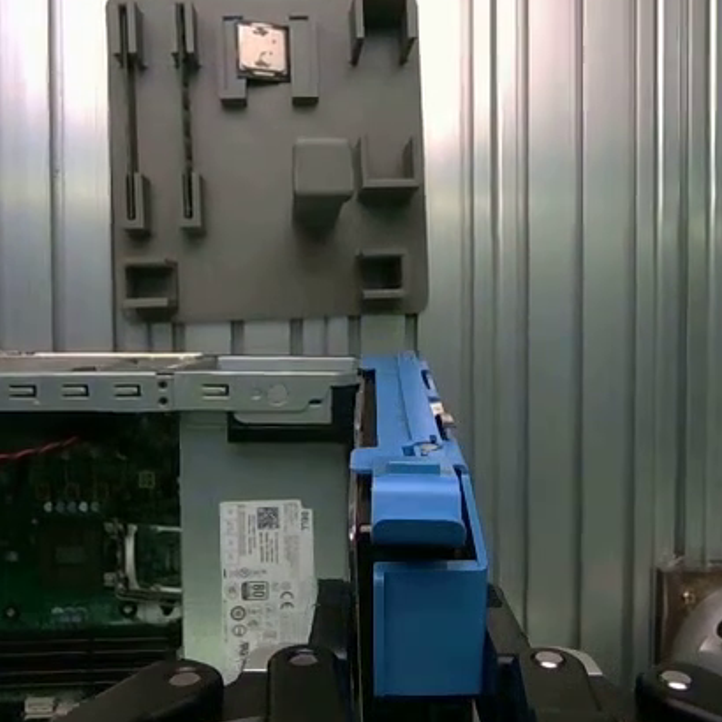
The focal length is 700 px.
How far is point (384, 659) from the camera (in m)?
0.126
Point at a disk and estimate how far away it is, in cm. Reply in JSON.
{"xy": [416, 530], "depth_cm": 12.3}
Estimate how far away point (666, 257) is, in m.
0.495
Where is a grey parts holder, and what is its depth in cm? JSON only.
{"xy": [266, 159], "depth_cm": 46.0}
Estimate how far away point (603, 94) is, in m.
0.490
